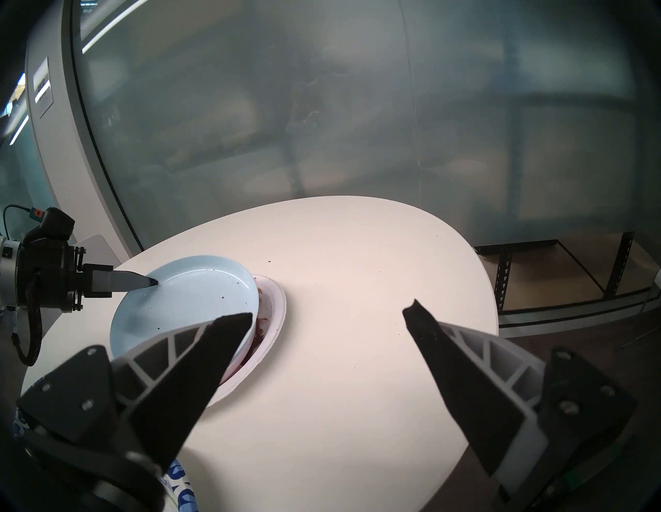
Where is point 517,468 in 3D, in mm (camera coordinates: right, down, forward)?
(46, 53, 45)

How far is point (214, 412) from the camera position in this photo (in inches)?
8.96

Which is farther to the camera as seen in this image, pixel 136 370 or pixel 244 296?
pixel 244 296

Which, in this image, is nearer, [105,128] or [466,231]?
[466,231]

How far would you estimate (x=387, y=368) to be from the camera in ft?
0.777

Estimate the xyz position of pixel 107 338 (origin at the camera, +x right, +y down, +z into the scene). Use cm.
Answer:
(-37.7, 15.2, 36.9)

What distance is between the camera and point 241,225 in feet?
2.355

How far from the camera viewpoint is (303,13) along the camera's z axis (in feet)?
2.071

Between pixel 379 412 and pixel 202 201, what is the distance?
1071mm

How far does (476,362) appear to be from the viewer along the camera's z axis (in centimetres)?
6.5

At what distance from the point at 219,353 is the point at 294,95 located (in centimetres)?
86.1

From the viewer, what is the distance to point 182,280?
341 mm

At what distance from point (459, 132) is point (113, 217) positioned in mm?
1527

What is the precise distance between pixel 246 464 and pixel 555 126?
1058 millimetres

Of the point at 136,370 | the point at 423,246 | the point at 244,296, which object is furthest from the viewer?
the point at 423,246

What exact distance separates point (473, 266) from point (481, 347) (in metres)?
0.307

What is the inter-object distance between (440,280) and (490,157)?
637 mm

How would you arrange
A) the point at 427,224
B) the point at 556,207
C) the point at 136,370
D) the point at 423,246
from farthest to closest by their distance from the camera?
the point at 556,207 > the point at 427,224 > the point at 423,246 > the point at 136,370

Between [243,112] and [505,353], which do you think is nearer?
[505,353]

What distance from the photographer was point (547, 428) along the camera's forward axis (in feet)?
0.132

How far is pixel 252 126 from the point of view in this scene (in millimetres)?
836

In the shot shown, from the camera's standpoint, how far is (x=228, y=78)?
2.518 feet

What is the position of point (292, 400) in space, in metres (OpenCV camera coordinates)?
(-0.033, 0.143, 0.227)
